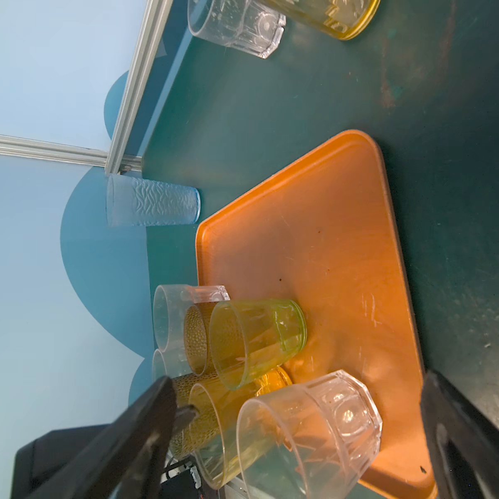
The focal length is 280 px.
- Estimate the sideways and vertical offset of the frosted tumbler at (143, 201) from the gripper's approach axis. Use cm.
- Left by 23.3 cm, then down by 8.0 cm
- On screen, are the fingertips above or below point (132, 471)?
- Above
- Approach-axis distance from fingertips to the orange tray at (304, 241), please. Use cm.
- About 19.6 cm
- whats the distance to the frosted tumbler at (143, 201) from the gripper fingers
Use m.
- About 0.440 m
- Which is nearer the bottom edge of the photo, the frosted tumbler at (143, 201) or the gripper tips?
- The gripper tips
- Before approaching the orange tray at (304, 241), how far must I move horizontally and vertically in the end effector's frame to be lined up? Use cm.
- Right by 1.7 cm, then down by 5.6 cm
